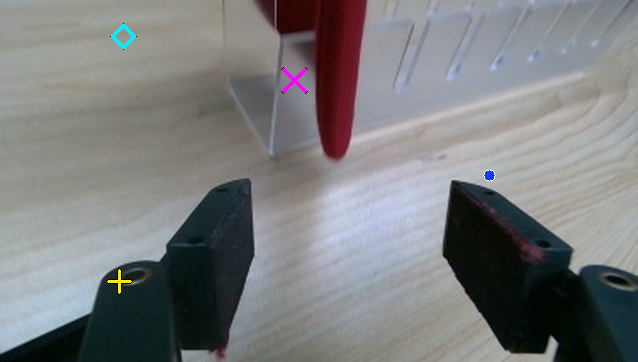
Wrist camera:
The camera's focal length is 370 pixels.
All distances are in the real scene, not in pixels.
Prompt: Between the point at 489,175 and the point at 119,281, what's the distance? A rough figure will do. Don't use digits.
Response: two hundred one millimetres

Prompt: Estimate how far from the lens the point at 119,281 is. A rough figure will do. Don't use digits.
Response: sixty-four millimetres

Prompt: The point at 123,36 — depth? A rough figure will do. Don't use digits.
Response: two hundred twenty-nine millimetres

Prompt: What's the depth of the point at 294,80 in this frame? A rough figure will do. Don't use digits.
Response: one hundred fifty-six millimetres

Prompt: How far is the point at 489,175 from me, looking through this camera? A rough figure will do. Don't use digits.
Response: two hundred thirteen millimetres

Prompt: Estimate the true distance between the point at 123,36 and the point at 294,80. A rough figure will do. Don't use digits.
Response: one hundred forty-two millimetres

